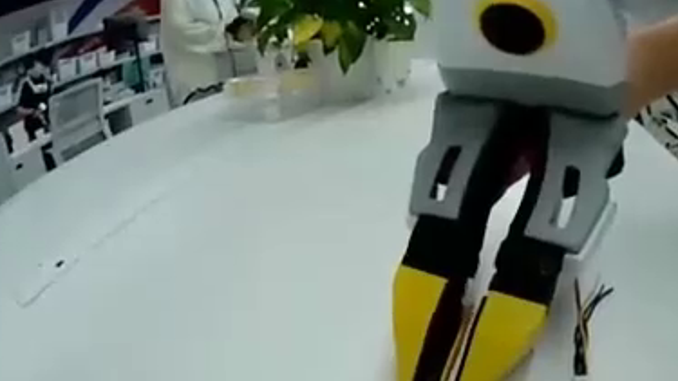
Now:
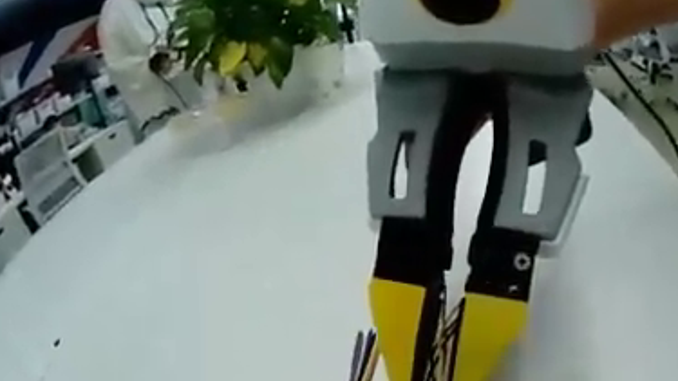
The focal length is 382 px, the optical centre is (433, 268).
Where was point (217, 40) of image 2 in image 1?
[288, 15]
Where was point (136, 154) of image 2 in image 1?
[181, 112]
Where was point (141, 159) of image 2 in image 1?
[187, 116]
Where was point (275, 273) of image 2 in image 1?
[337, 232]
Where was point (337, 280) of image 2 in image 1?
hidden
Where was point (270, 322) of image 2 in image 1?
[329, 276]
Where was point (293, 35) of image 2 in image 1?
[367, 25]
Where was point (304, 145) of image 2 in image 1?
[365, 130]
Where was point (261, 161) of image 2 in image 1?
[318, 136]
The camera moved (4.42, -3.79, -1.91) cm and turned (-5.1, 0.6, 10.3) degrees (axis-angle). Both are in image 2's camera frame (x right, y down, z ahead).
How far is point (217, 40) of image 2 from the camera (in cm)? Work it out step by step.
Same point in image 1: (288, 15)
Lens distortion: too large to triangulate
Depth ~ 47.0 cm
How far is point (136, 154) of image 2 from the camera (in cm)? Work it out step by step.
Same point in image 1: (181, 112)
Lens distortion: too large to triangulate
Depth ~ 74.5 cm
